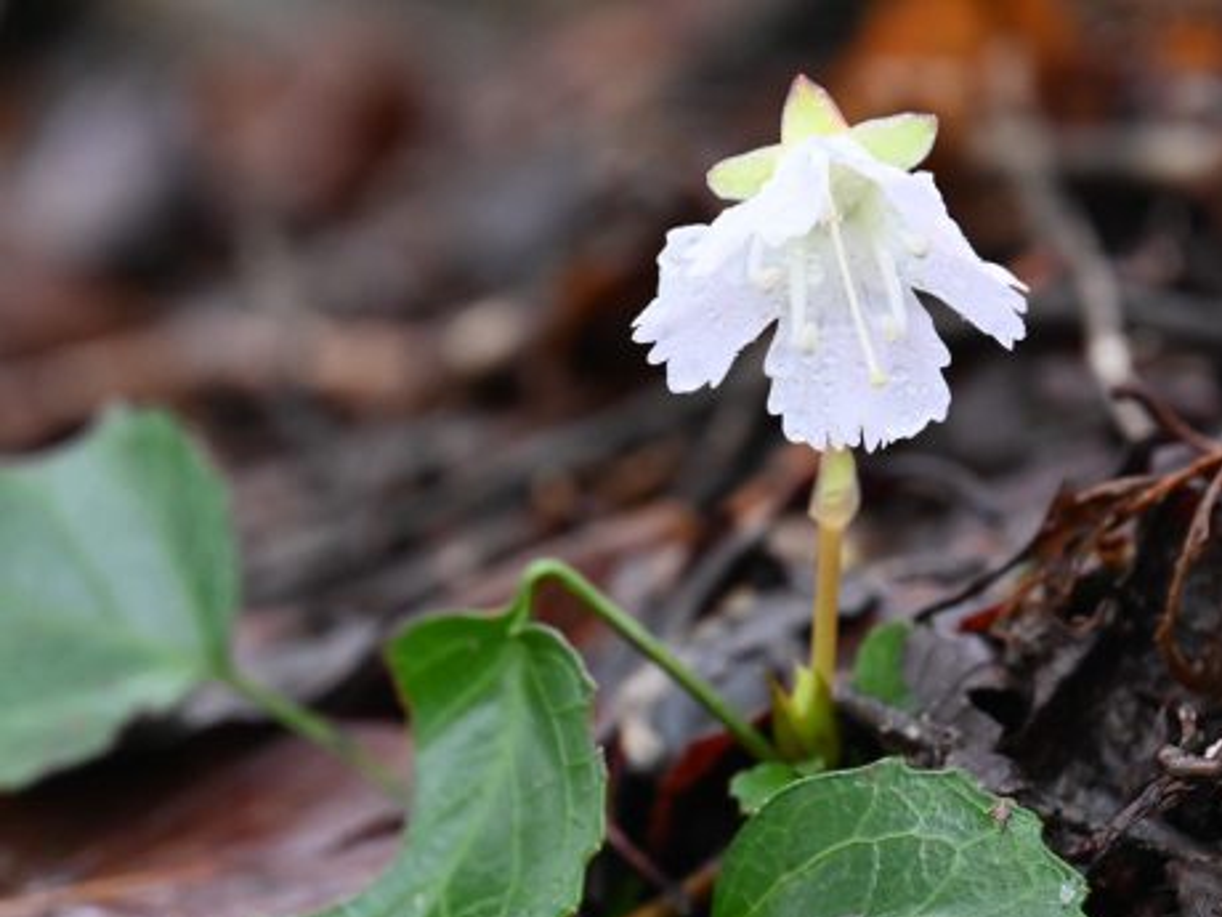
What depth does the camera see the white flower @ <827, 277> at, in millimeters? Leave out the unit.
188
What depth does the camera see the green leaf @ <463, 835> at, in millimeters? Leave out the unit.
199
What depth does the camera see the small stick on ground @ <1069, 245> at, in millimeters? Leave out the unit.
303
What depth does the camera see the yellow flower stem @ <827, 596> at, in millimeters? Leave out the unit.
199
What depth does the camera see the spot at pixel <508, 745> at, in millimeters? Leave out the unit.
200
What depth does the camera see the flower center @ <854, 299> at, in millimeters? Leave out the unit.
185
